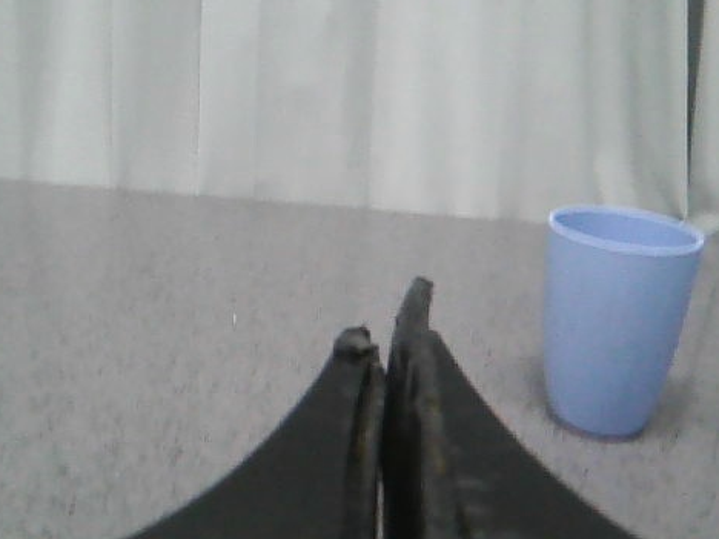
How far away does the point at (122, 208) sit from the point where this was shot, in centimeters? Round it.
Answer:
77 centimeters
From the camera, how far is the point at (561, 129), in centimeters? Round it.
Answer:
77 centimeters
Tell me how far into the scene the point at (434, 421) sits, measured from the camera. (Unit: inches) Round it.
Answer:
3 inches
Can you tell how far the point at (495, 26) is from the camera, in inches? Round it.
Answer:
29 inches
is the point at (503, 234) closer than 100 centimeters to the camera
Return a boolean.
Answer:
true
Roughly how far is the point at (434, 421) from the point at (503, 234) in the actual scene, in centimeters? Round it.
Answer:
69 centimeters
